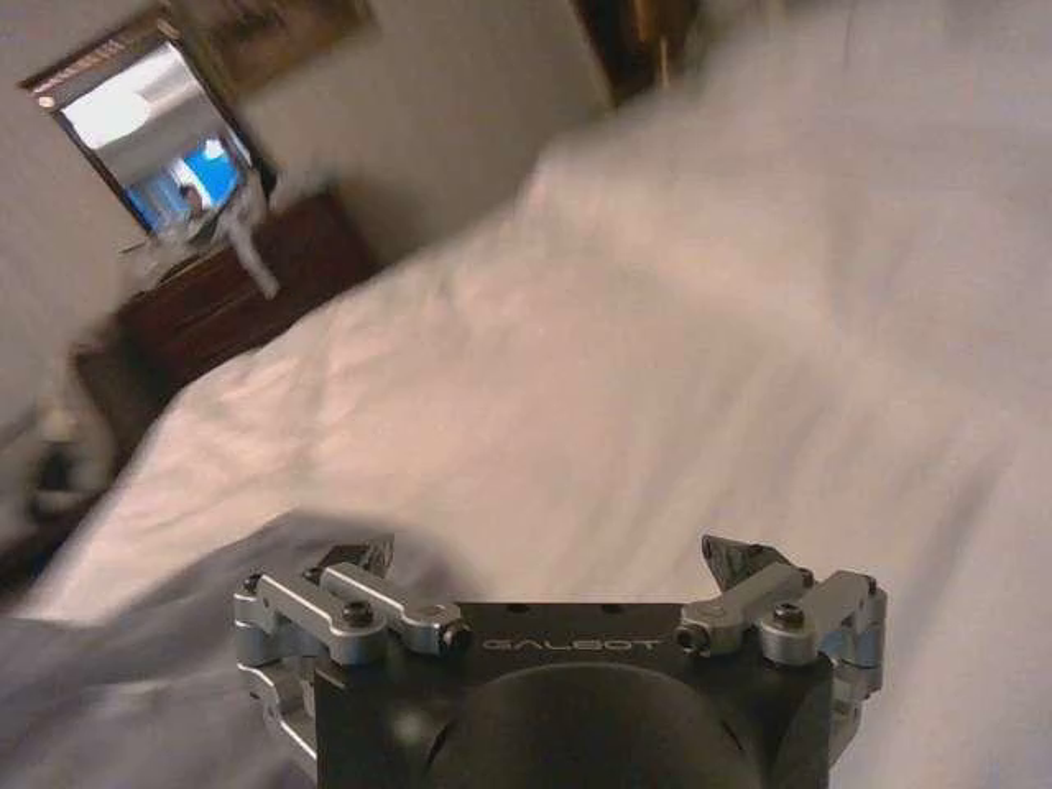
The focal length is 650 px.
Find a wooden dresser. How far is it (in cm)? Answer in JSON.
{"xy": [206, 313], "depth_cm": 307.1}
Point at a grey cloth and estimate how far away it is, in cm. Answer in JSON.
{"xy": [137, 702], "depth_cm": 45.2}
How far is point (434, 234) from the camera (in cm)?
367.4
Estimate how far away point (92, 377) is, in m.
2.85
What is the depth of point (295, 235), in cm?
304.3
